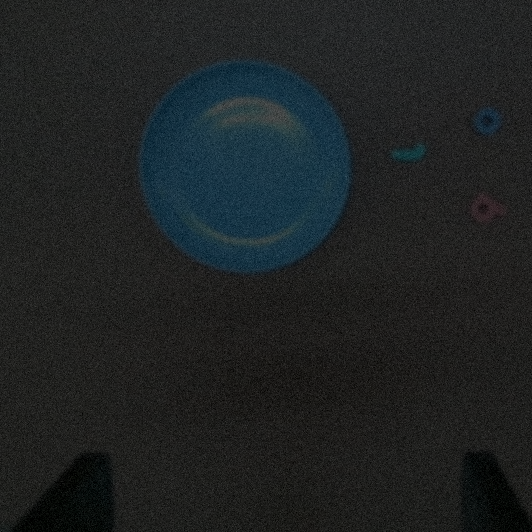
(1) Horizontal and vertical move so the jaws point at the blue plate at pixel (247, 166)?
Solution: 6.7cm left, 9.7cm up
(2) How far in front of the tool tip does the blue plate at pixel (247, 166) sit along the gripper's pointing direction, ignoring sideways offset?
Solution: 42.0cm
